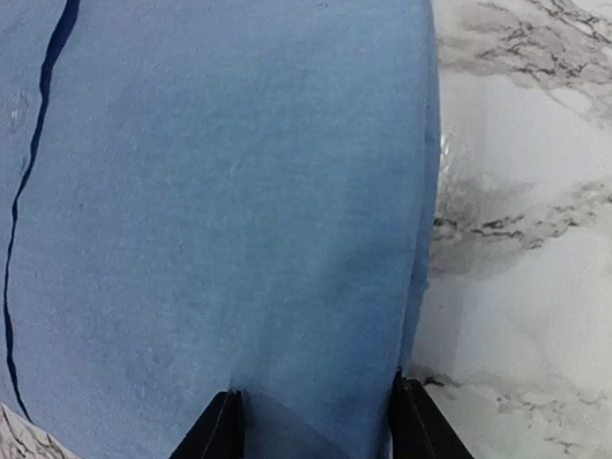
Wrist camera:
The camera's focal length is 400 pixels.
[INFO] measured depth of the spot at 320,303: 109 millimeters.
[INFO] the spot at 310,458 z distance from camera: 107 millimeters.
[INFO] the spot at 310,458 / the spot at 523,380 distance: 67 millimeters.
[INFO] the spot at 601,208 → the spot at 534,138 length: 30 millimeters.
[INFO] the spot at 523,380 depth value: 99 millimeters.
[INFO] sensor-to-spot at 405,145 distance: 107 millimeters.
[INFO] true distance the spot at 320,303 to the spot at 216,39: 94 millimeters.
